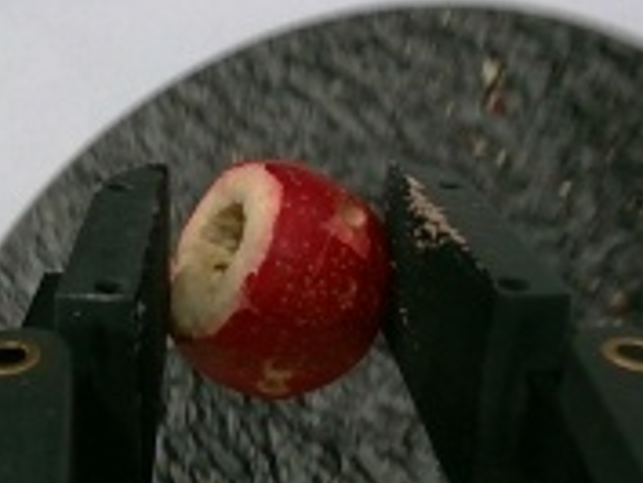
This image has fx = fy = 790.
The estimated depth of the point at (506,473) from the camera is 8.2 cm.
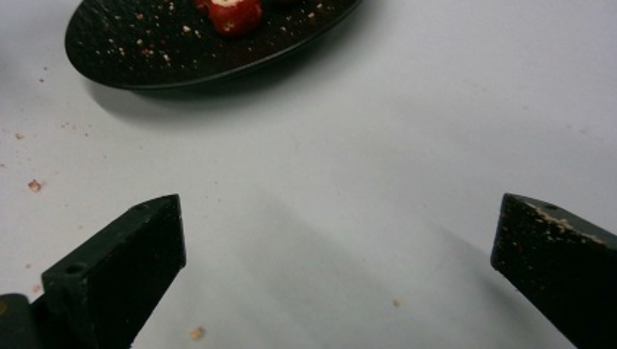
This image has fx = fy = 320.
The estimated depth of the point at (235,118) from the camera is 16.4 cm.
